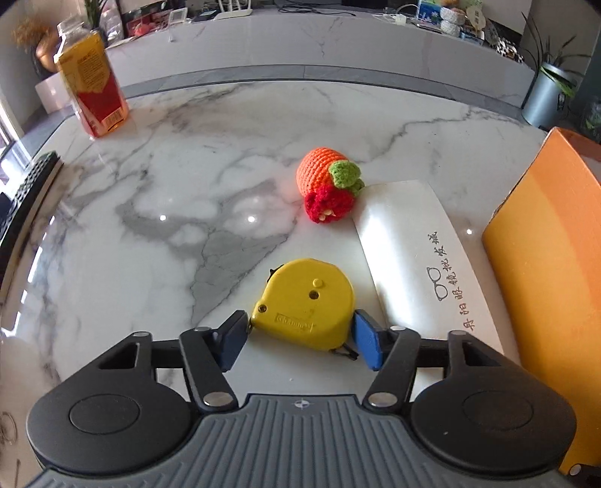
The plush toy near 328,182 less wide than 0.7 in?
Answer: no
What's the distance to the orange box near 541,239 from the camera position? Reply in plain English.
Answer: Relative to the camera, the orange box near 541,239 sits at a depth of 4.9 in.
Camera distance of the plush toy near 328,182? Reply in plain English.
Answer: The photo places the plush toy near 328,182 at a depth of 7.0 in.
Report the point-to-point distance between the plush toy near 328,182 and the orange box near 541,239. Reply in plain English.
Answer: The estimated distance from the orange box near 541,239 to the plush toy near 328,182 is 5.7 in.
